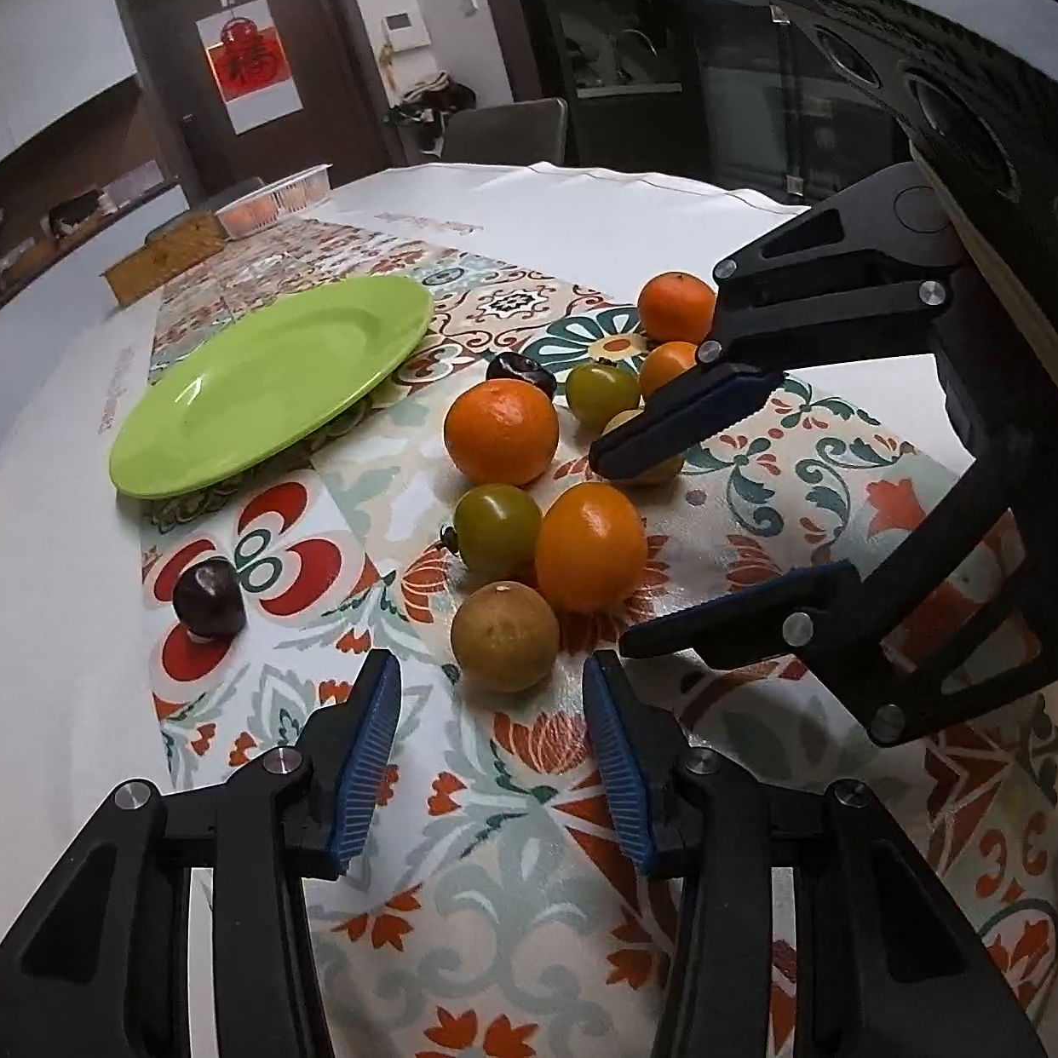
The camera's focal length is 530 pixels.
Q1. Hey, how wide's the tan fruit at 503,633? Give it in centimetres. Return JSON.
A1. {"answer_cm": 2.6}

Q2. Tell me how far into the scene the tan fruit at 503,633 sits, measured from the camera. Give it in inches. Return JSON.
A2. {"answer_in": 4.8}

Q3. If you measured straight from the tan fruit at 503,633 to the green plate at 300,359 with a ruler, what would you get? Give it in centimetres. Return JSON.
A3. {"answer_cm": 25.2}

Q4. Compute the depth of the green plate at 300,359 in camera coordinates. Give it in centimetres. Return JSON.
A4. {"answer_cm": 29.9}

